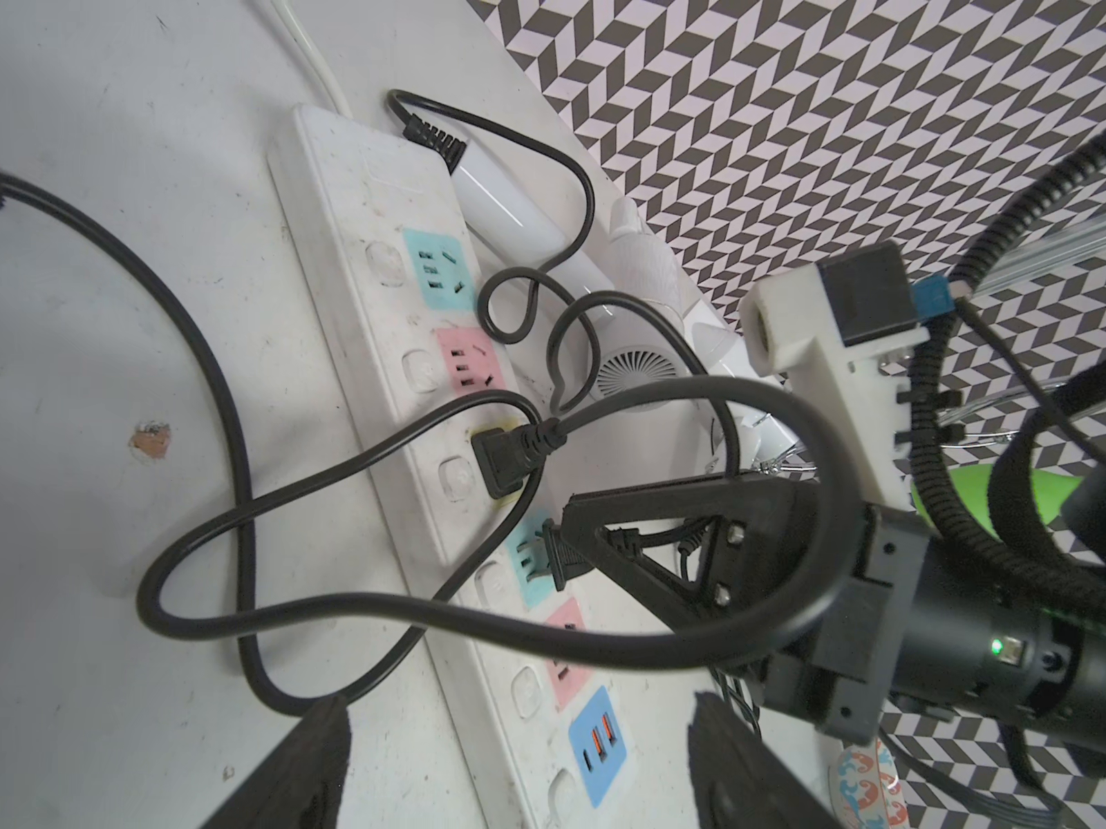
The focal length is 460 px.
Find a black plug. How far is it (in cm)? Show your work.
Location: (509, 453)
Opposite edges: (480, 468), (565, 439)
Size in pixels = sqrt((565 - 480)**2 + (468 - 439)**2) = 90 px
True size ~ 3.9 cm
Distance = focal length * true size / size in pixels = 460 * 3.9 / 90 = 19.9 cm
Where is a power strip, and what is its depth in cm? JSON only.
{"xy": [546, 732], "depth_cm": 19.2}
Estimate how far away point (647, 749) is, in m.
0.289
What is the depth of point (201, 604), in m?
0.142
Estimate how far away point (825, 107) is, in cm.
47.0
